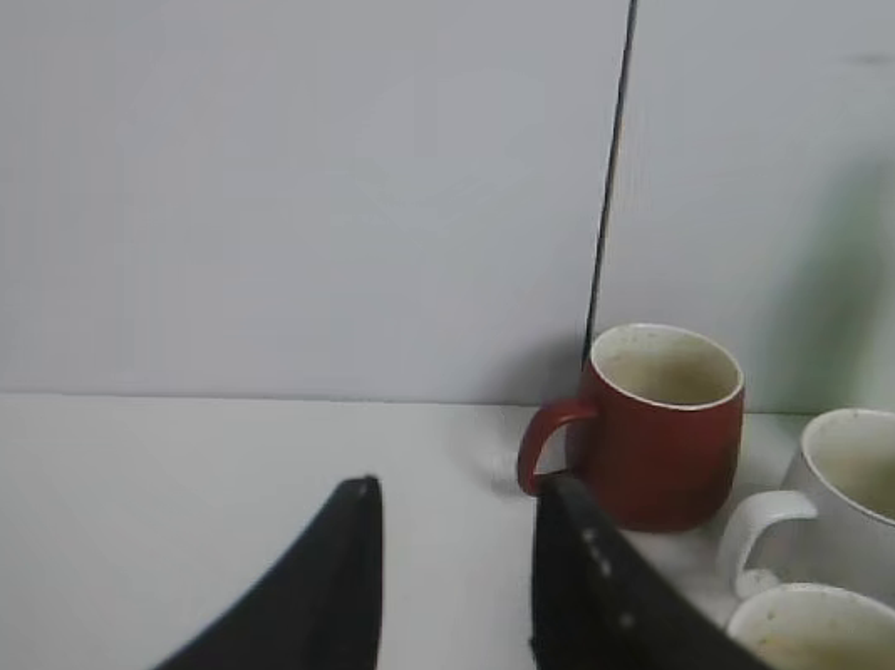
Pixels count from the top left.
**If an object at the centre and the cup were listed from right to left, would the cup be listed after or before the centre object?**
before

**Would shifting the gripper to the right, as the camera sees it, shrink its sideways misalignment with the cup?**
yes

